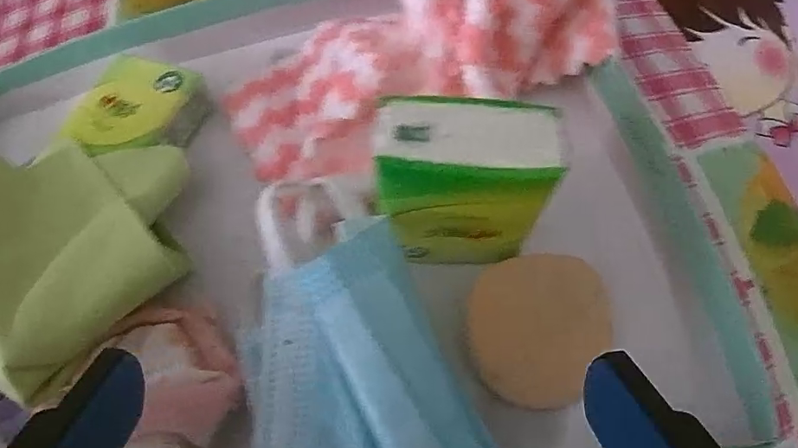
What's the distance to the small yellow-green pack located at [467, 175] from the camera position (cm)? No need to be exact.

12 cm

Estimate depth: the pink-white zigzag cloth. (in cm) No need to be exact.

17 cm

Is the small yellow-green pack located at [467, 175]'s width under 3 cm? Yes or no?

No

